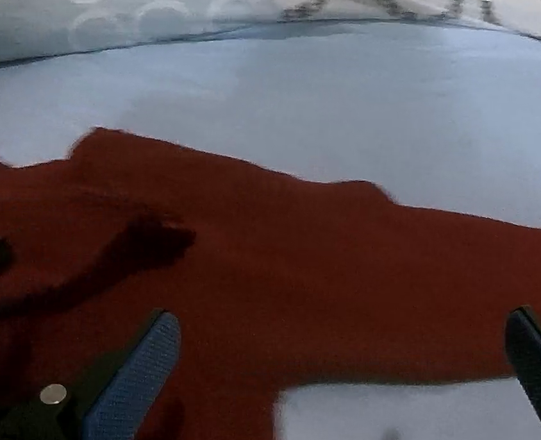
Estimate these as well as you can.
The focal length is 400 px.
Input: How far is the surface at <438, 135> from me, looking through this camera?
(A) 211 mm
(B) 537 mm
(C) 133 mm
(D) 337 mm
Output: (D) 337 mm
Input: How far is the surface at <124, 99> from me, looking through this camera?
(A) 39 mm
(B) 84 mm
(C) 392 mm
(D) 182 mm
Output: (C) 392 mm
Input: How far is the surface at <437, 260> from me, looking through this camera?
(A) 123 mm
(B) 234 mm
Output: (B) 234 mm
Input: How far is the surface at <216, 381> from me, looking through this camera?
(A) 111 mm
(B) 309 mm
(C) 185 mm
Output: (C) 185 mm
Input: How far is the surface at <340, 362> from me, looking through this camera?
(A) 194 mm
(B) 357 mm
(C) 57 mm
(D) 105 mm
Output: (A) 194 mm
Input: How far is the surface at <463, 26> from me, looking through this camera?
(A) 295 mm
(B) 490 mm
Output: (B) 490 mm
